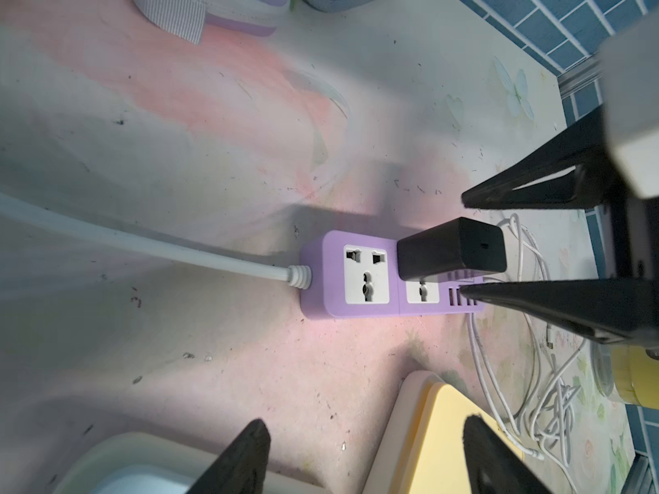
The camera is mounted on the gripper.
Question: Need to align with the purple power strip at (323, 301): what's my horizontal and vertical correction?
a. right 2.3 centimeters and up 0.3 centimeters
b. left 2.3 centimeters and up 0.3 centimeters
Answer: b

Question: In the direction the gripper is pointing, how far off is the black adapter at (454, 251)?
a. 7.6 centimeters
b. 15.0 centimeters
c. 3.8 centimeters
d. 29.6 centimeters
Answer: a

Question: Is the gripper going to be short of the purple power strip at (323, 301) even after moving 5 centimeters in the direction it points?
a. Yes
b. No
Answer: a

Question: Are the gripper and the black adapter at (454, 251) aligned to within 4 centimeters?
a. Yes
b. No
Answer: b

